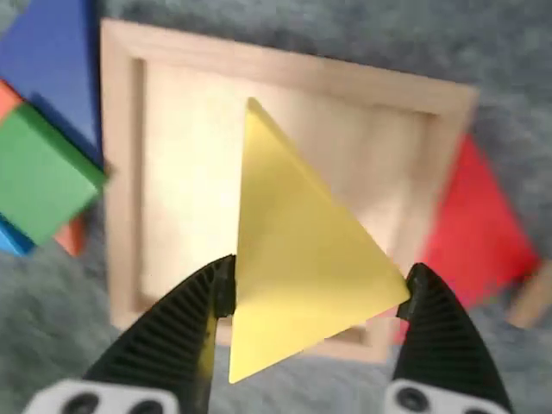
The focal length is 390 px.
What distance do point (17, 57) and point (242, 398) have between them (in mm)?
181

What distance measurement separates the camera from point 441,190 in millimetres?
144

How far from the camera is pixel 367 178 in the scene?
0.485ft

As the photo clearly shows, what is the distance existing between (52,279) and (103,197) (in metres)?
0.057

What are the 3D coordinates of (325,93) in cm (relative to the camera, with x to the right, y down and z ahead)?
(1.8, -3.7, 13.2)

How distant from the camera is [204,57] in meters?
0.131

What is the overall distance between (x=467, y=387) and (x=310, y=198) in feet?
0.172

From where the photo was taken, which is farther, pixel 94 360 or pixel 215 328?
pixel 94 360

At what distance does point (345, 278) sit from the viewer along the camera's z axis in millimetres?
109

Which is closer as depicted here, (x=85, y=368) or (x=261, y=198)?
(x=261, y=198)

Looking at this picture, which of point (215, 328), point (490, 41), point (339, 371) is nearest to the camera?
point (215, 328)

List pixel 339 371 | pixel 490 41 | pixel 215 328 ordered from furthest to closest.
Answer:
pixel 339 371, pixel 490 41, pixel 215 328

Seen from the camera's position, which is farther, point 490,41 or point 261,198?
point 490,41

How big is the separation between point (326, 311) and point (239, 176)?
0.219ft

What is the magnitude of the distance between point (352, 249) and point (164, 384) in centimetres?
5.6

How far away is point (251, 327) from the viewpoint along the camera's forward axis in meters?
0.121

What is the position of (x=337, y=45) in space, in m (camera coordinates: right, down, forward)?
(0.022, -0.053, 0.133)

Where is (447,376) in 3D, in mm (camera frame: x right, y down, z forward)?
(36, 36, 80)

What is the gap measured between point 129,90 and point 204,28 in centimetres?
3.4

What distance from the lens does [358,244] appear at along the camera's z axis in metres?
0.105

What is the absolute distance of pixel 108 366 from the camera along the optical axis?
0.080 metres

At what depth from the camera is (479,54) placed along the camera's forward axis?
0.429 feet

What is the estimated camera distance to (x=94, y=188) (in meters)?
0.148
